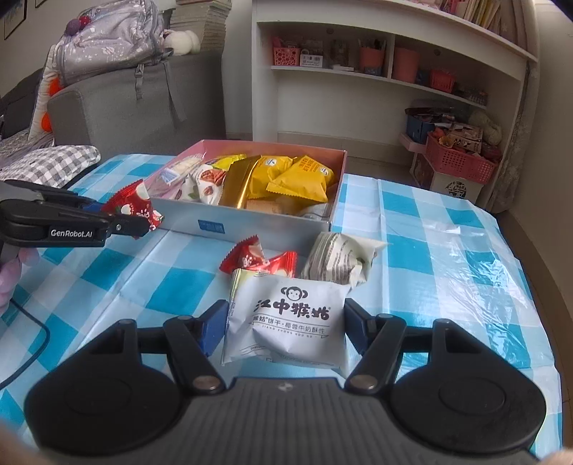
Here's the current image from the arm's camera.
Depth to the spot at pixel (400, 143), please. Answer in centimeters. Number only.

119.6

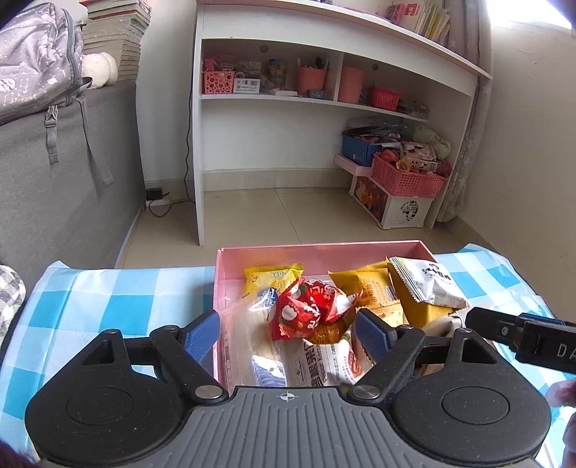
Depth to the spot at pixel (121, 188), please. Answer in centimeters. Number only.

69.3

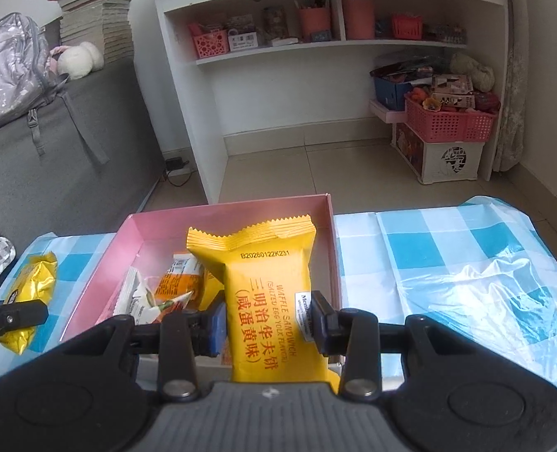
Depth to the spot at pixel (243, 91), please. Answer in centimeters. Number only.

110.9

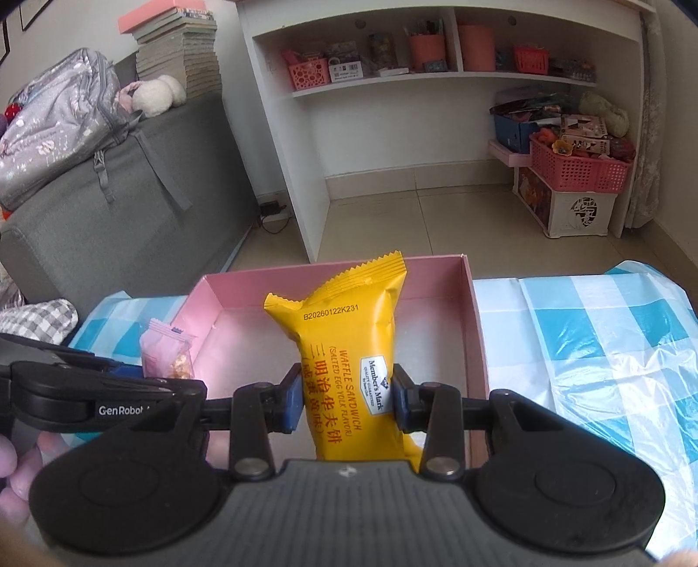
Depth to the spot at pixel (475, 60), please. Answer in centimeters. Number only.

67.3

